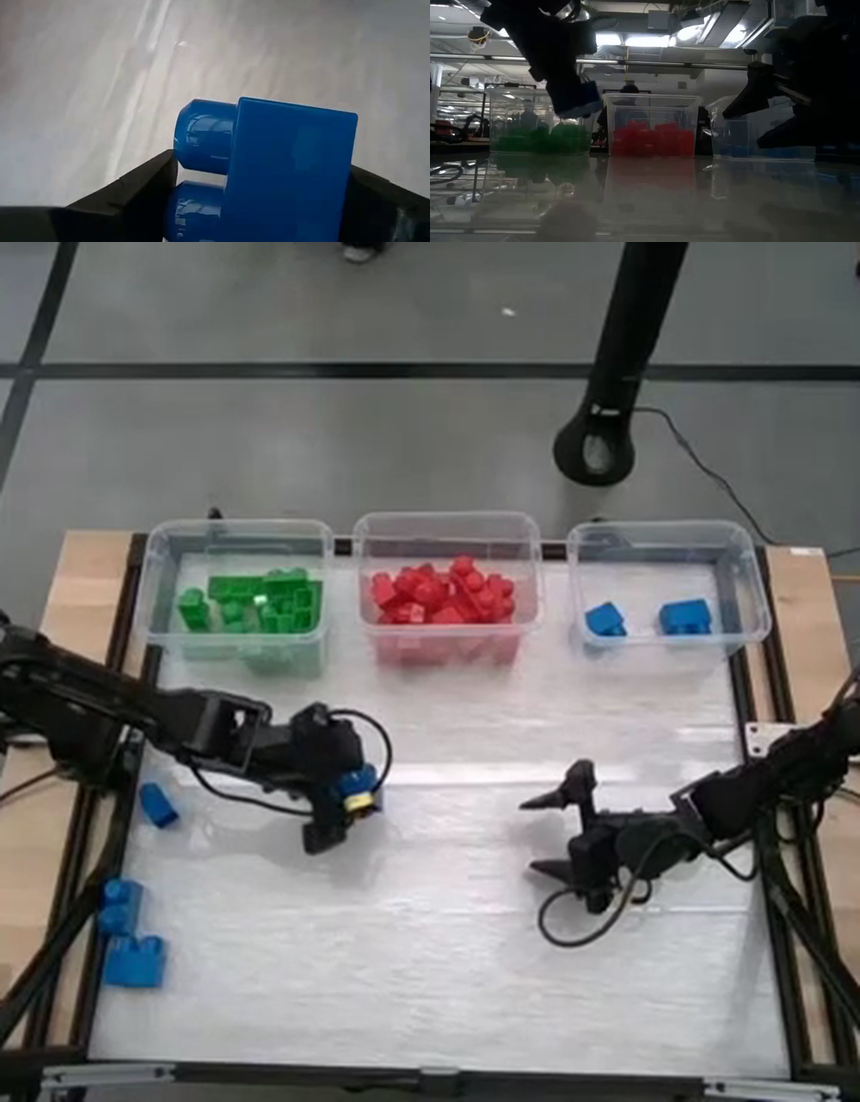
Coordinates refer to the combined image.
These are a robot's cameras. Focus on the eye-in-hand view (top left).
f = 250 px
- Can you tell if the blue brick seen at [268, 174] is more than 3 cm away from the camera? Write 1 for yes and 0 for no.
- 1
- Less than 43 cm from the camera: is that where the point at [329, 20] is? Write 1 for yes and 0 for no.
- 1
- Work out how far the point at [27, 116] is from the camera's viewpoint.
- 16.8 cm.
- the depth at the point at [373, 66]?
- 22.0 cm.
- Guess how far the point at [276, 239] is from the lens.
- 7.1 cm.
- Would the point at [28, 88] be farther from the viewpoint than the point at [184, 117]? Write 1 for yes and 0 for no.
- 1
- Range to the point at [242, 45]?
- 20.8 cm.
